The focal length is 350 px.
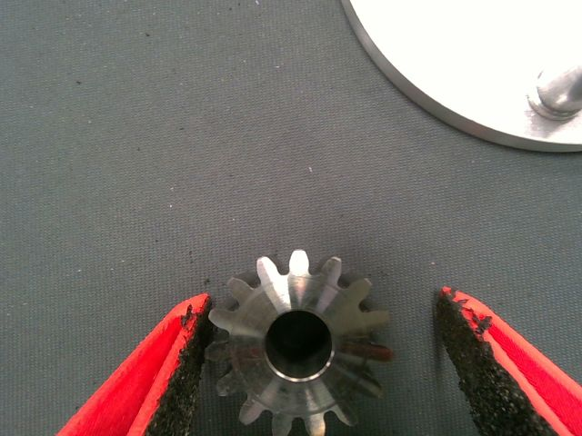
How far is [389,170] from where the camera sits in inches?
4.12

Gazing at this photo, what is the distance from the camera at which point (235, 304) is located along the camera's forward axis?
0.087m

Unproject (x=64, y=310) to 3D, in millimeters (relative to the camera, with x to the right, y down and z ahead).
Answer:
(-67, 28, 100)

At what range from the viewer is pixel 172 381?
0.227 ft

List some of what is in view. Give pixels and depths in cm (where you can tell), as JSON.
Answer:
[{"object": "smaller gear", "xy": [296, 350]}, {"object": "round steel plate", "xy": [436, 54], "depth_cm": 9.9}, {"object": "dark mat", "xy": [136, 135], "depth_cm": 10.7}]

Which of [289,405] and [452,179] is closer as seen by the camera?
[289,405]

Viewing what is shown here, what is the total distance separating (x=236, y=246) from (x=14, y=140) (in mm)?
75

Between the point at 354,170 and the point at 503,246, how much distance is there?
0.162 ft

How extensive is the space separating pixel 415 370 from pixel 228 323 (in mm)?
55

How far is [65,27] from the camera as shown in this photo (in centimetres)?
11.0

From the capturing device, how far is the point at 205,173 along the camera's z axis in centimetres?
10.6

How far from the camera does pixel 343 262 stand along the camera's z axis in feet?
0.330

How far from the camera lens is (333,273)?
0.285 feet

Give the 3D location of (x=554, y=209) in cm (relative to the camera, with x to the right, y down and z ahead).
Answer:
(7.7, -0.1, 10.4)

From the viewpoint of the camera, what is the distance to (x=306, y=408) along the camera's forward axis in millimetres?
77

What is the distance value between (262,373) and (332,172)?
58 mm
